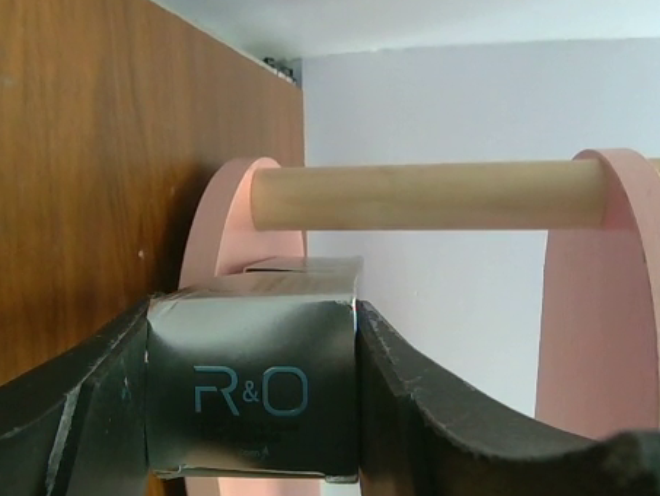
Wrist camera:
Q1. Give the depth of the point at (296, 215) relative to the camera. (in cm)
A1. 26.7

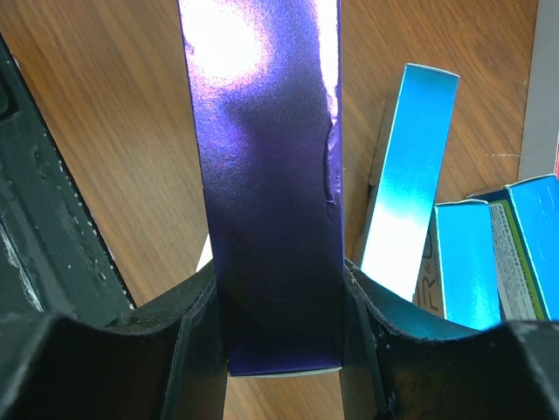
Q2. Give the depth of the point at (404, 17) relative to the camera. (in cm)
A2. 29.9

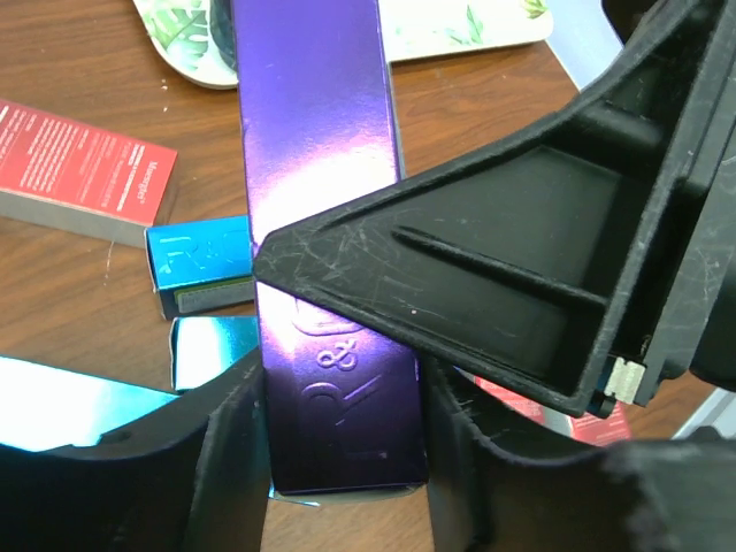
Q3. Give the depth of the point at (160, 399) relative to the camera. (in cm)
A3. 22.6

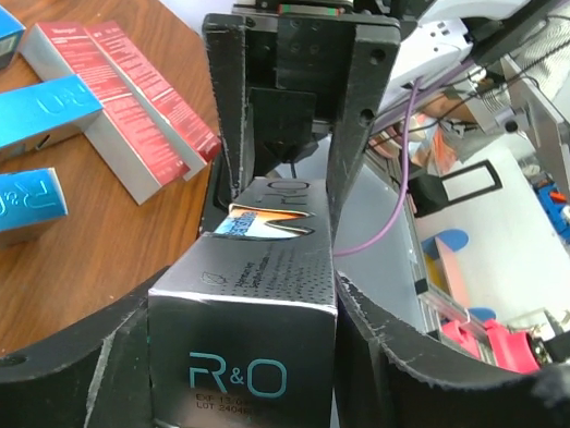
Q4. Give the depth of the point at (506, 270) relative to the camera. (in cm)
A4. 241.6

